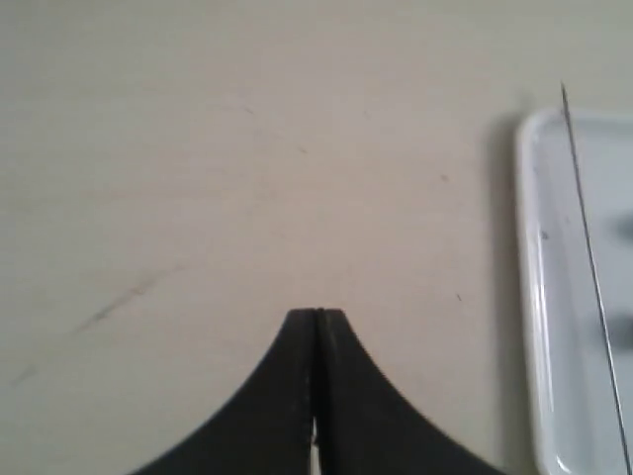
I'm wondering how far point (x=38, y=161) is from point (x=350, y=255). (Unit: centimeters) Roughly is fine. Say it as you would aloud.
Nineteen centimetres.
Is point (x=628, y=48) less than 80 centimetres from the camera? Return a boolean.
True
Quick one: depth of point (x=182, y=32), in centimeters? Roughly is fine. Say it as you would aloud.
Thirty-two centimetres.
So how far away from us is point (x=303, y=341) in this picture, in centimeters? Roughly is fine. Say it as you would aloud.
Ten centimetres.
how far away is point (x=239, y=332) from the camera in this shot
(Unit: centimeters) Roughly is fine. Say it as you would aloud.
Twenty-eight centimetres.
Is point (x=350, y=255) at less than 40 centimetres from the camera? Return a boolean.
True
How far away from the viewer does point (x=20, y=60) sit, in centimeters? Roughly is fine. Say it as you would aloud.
Thirty centimetres.
